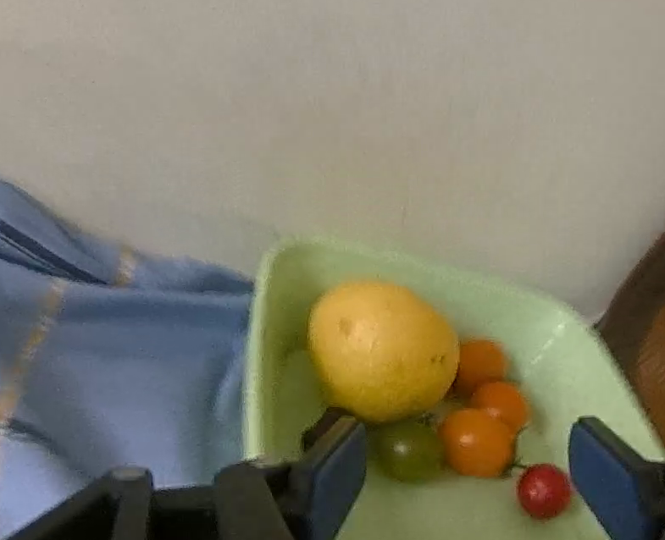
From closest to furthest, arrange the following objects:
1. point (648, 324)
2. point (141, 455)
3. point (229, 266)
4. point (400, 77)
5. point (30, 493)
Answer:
point (30, 493) → point (141, 455) → point (400, 77) → point (229, 266) → point (648, 324)

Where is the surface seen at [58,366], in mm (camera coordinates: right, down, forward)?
(-112, 36, 236)

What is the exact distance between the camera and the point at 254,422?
7.65 inches

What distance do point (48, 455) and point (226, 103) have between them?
14.9 cm

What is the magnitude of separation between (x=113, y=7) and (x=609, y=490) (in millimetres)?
225

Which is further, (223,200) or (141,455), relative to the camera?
(223,200)

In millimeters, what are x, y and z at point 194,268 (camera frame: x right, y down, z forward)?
(-66, -1, 294)

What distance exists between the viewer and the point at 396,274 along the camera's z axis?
303mm

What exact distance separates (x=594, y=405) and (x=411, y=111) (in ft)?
0.526

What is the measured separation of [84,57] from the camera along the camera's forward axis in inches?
8.94

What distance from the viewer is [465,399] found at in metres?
0.292

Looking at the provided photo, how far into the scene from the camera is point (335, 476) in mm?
118

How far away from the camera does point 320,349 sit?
0.835 ft

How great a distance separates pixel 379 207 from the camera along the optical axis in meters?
0.290

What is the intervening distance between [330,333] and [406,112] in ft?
0.315

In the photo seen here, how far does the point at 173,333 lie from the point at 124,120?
0.302 feet

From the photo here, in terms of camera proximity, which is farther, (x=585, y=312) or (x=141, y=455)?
(x=585, y=312)

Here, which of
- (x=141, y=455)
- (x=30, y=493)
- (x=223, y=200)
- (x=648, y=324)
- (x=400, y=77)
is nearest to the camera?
(x=30, y=493)

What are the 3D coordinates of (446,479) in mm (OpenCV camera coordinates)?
(47, 90, 257)

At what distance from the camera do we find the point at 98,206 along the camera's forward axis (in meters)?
0.272

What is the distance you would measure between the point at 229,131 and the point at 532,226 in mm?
154

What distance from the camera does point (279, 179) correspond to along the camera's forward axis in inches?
10.79

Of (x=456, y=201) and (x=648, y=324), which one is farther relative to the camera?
(x=648, y=324)
